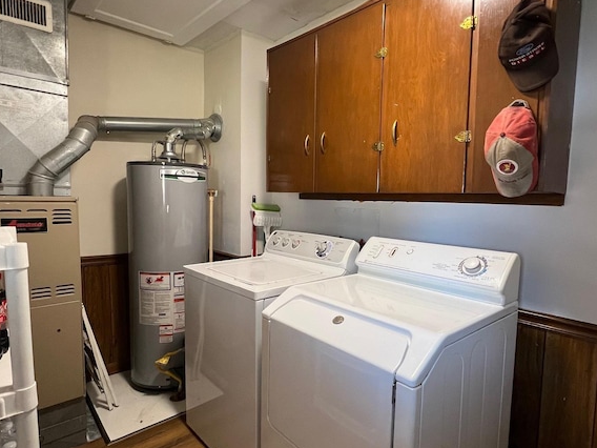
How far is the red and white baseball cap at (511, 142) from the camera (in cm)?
114.6
